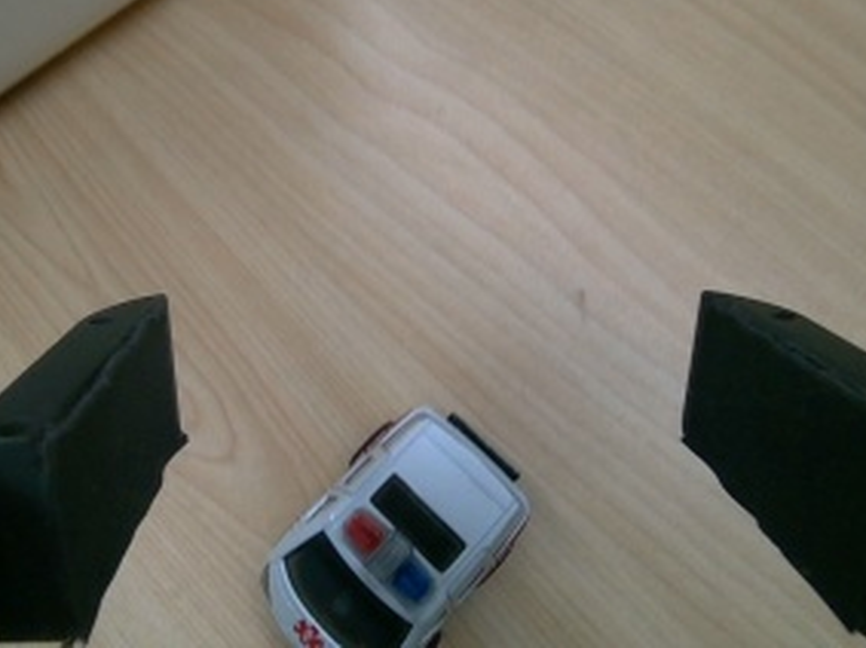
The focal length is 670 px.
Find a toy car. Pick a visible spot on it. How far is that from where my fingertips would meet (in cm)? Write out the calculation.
Where the fingertips would meet: pixel (424, 320), depth ≈ 11.2 cm
Toy car: pixel (402, 539), depth ≈ 13.4 cm
Ahead = object depth - fingertip depth = 13.4 - 11.2 = 2.2 cm
Right of the fingertips ≈ -0.3 cm
Down from the fingertips ≈ 4.6 cm
Distance = √(ahead² + right² + down²) = √(2.2² + (-0.3)² + 4.6²) = 5.1 cm
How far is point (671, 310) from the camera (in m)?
0.19
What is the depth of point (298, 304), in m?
0.20
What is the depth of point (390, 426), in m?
0.17
